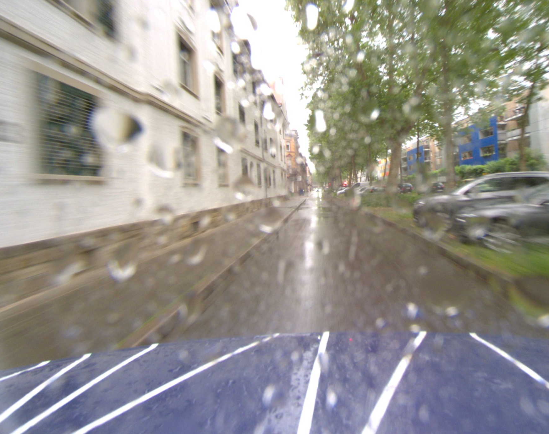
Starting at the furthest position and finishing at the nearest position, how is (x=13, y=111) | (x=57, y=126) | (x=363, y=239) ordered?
(x=363, y=239), (x=57, y=126), (x=13, y=111)

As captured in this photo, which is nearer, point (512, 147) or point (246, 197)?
point (246, 197)

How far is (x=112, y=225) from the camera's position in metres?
6.56

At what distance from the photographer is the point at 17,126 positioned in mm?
4662

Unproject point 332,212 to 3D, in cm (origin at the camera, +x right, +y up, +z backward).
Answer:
(377, 28, -1777)

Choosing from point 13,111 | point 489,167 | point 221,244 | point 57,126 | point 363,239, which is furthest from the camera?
point 489,167

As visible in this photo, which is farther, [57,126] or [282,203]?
[282,203]

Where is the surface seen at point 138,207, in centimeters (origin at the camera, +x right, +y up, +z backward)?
(-306, 27, -740)

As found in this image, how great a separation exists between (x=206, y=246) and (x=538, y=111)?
39.4 metres

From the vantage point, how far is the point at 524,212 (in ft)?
14.8

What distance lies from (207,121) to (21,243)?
294 inches

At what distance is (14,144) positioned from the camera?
468 cm

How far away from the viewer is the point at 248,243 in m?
8.71

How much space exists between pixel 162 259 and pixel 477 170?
43382 millimetres

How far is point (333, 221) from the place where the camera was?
12977 millimetres

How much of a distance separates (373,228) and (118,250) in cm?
739

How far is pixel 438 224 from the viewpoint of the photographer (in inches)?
294

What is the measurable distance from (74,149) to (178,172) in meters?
3.36

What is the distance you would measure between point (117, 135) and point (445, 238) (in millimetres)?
7914

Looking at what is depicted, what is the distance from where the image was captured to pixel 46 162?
5.10 meters

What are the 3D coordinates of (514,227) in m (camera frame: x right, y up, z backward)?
(4.57, -0.24, -4.76)

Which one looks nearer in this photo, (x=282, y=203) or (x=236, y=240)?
(x=236, y=240)

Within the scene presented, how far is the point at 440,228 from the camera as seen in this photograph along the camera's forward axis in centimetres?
741
